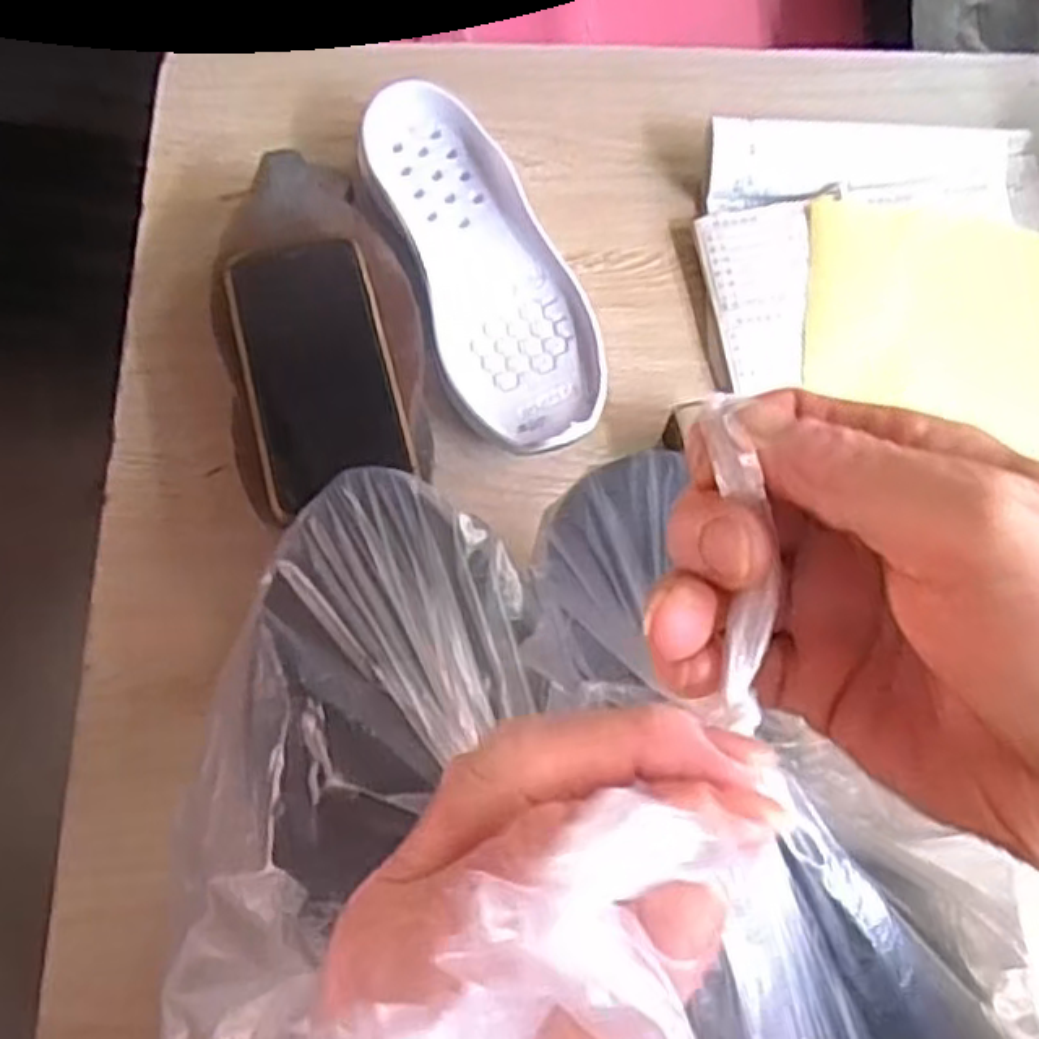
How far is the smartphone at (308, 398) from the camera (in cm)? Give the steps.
Opposite edges: (240, 256), (301, 511)
Real size across the view ≈ 14.5 cm
Apparent size = √((301 - 240)² + (511 - 256)²) = 262 px
Focal length ≈ 1040 px
Depth = focal length × real size / apparent size = 1040 × 14.5 / 262 = 57.6 cm
